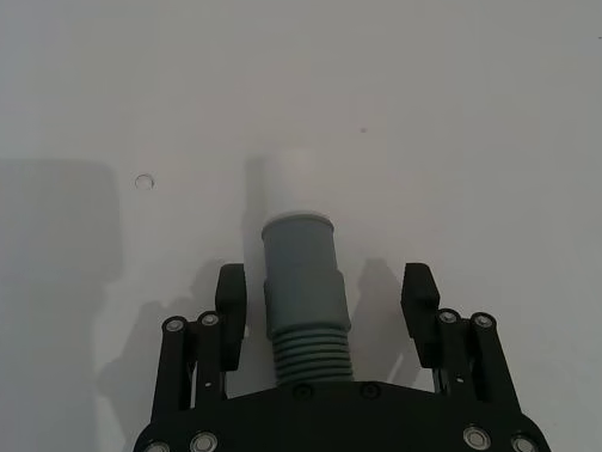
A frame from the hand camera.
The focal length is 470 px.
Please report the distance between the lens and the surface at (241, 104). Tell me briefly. I'd estimate 203 mm.
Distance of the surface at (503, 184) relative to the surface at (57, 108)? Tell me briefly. 191 mm or so.
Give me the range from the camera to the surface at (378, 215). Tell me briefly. Depth: 192 mm.
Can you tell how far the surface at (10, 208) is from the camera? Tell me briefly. Close to 175 mm.
